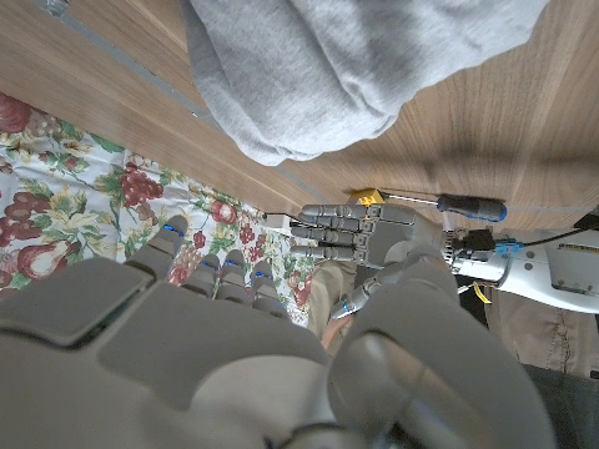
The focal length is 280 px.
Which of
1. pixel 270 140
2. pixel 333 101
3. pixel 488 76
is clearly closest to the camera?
pixel 333 101

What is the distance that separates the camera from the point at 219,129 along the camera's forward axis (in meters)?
0.394

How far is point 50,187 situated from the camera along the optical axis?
433 millimetres

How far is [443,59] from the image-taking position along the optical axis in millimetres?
139

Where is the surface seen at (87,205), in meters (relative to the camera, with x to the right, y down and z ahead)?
(-0.385, -0.033, 0.473)

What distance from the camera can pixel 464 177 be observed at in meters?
0.451

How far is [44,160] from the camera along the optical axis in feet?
1.380

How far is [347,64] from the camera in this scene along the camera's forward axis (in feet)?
0.475

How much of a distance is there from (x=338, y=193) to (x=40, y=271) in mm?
558

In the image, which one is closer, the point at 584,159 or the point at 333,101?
the point at 333,101

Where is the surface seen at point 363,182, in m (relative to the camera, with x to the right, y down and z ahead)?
(0.116, -0.071, 0.522)

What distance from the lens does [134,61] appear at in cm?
27.8

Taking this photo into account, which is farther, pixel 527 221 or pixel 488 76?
pixel 527 221

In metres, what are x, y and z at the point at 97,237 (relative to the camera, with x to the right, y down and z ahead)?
(-0.372, 0.022, 0.480)

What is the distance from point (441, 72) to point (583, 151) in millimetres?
319

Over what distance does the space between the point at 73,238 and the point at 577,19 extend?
647 millimetres

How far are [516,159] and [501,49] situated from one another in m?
0.284

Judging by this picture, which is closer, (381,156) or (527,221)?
(381,156)

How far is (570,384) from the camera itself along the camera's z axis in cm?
91.6

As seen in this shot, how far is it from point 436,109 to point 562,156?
185 mm

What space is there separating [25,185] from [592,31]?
0.665 m

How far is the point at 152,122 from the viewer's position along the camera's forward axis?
401mm

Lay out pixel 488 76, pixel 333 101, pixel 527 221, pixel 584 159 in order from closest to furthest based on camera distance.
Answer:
pixel 333 101 → pixel 488 76 → pixel 584 159 → pixel 527 221
